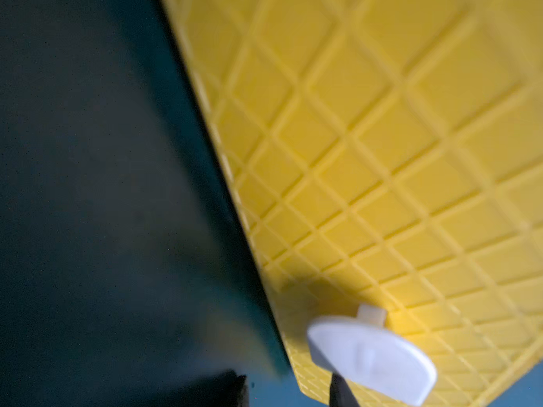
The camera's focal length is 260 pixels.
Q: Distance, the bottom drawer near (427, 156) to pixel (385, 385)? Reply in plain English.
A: I get 6.9 centimetres.
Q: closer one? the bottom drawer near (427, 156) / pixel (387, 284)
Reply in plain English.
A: Should be the bottom drawer near (427, 156).
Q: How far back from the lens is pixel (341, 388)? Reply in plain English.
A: About 7.7 centimetres.
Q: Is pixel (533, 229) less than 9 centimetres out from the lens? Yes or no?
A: Yes.
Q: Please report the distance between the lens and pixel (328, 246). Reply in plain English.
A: Roughly 6.6 centimetres from the viewpoint.
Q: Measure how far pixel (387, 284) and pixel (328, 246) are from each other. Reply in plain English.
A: Somewhere around 1.8 centimetres.
